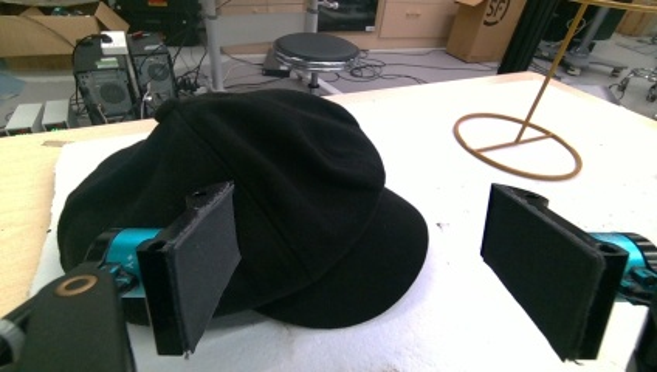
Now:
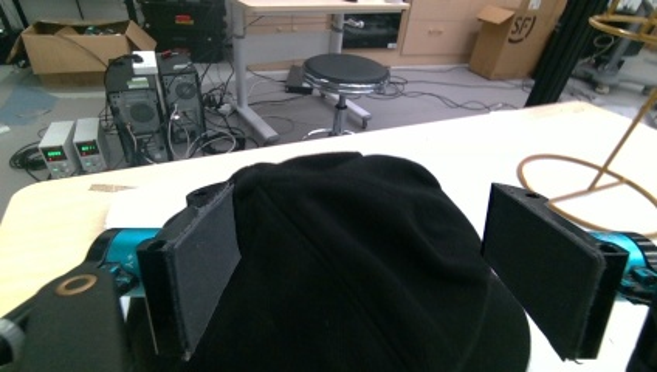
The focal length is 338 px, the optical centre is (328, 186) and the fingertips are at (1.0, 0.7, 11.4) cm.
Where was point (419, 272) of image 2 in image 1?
[310, 175]
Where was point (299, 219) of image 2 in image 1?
[202, 129]
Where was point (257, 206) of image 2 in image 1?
[170, 123]
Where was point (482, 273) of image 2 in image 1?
[373, 181]
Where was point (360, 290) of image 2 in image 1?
[250, 184]
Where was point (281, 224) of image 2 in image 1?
[186, 134]
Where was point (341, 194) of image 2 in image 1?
[241, 110]
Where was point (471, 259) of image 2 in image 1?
[362, 170]
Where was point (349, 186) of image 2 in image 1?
[248, 104]
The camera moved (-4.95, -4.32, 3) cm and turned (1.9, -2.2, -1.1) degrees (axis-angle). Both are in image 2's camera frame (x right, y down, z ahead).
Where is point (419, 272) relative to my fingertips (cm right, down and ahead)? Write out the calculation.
Same point in image 1: (310, 175)
Lens distortion: small
Corrected for the turn = (310, 175) rotated by (-1.9, 2.2, 1.1) degrees = (323, 186)
Parallax in x = 323 − 419 = -96 px
Pixels from centre = 323 − 328 = -5 px
Depth = (focal length × move right − pixels from centre × move ahead) ÷ parallax = (338 × (-4.95) − (-5) × 3) ÷ (-96) = (-1673.1 − (-15)) ÷ (-96) = -1658.1 ÷ (-96) = 17.3 cm
Right of the camera = (x − centre x) × depth ÷ focal length = (419 − 328) × 17.3 ÷ 338 = 4.7 cm
Down from the camera = (y − centre y) × depth ÷ focal length = (272 − 186) × 17.3 ÷ 338 = 4.4 cm
Offset = (right, down, depth) − fingertips = (4.7, 4.4, 17.3) − (1.0, 0.7, 11.4) = (3.7, 3.7, 5.9) cm
Between the fingers? no
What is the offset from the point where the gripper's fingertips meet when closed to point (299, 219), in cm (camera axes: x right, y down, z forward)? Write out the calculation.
Same point in image 1: (202, 129)
Lens distortion: small
Corrected for the turn = (202, 129) rotated by (-1.9, 2.2, 1.1) degrees = (218, 139)
Parallax in x = 218 − 299 = -81 px
Pixels from centre = 218 − 328 = -110 px
Depth = (focal length × move right − pixels from centre × move ahead) ÷ parallax = (338 × (-4.95) − (-110) × 3) ÷ (-81) = (-1673.1 − (-330)) ÷ (-81) = -1343.1 ÷ (-81) = 16.6 cm
Right of the camera = (x − centre x) × depth ÷ focal length = (299 − 328) × 16.6 ÷ 338 = -1.4 cm
Down from the camera = (y − centre y) × depth ÷ focal length = (219 − 186) × 16.6 ÷ 338 = 1.6 cm
Offset = (right, down, depth) − fingertips = (-1.4, 1.6, 16.6) − (1.0, 0.7, 11.4) = (-2.4, 0.9, 5.2) cm
Between the fingers? no
